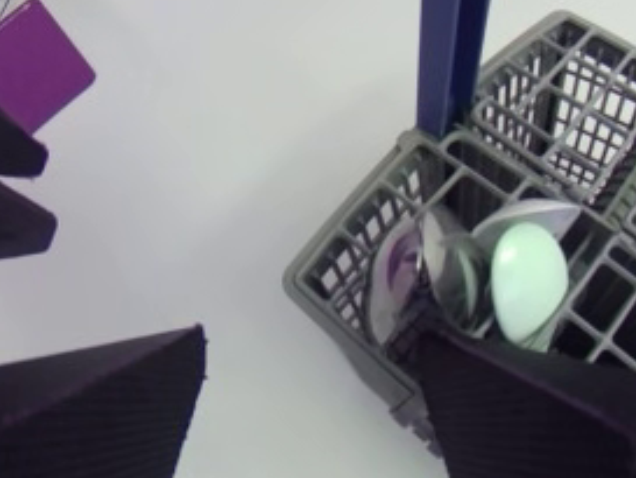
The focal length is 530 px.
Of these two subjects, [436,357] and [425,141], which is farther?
[425,141]

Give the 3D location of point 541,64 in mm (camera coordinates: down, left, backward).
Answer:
(-63, -82, -174)

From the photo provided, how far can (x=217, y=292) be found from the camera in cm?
28.8

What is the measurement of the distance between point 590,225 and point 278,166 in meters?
0.213

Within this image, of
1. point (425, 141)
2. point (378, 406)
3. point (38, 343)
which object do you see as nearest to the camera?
point (425, 141)

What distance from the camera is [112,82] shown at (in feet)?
1.302

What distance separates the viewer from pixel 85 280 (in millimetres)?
312

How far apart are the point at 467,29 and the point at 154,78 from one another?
0.322 m

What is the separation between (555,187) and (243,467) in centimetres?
19.1

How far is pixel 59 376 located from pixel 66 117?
0.381 m

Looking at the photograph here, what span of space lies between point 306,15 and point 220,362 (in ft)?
0.874

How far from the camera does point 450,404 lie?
0.328 ft

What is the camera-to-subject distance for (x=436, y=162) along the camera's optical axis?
0.514ft

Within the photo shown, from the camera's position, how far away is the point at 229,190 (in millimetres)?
319

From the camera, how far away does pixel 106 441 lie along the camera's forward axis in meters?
0.072

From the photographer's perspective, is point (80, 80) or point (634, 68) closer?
point (634, 68)

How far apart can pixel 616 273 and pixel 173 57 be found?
1.197 ft

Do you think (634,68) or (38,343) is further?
(38,343)

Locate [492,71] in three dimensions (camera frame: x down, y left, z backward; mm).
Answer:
(-56, -59, -166)

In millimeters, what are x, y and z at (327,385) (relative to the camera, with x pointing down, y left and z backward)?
(72, -5, -252)

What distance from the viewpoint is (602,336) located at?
120 mm

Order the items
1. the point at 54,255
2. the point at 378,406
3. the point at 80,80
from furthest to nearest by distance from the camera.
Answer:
the point at 80,80
the point at 54,255
the point at 378,406

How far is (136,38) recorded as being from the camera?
0.421m
